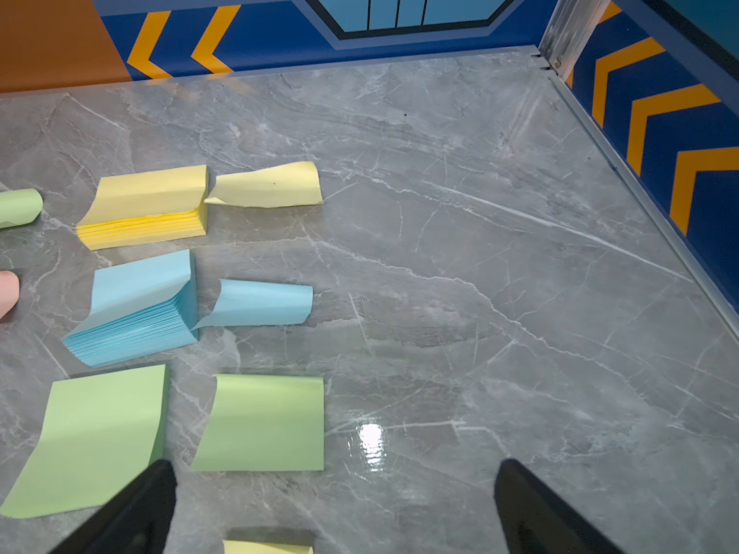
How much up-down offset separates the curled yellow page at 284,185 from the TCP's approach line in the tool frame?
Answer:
up 0.027 m
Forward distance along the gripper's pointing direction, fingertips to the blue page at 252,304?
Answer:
0.164 m
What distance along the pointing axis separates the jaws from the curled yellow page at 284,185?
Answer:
0.268 m
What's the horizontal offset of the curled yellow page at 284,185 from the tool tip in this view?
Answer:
left 0.052 m
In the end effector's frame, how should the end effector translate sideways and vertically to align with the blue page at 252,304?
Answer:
left 0.067 m / down 0.038 m
